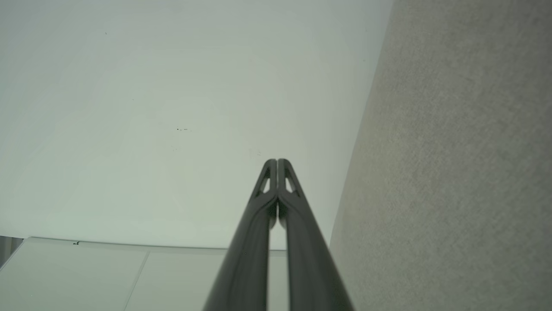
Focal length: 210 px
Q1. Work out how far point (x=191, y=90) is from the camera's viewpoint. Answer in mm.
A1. 604 mm.

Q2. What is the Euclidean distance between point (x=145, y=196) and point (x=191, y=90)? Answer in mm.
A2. 518 mm.

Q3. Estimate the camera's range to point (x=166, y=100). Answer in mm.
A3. 617 mm.

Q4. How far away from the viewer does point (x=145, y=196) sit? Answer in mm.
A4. 844 mm.

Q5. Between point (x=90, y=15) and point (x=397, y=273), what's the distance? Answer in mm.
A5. 814 mm.

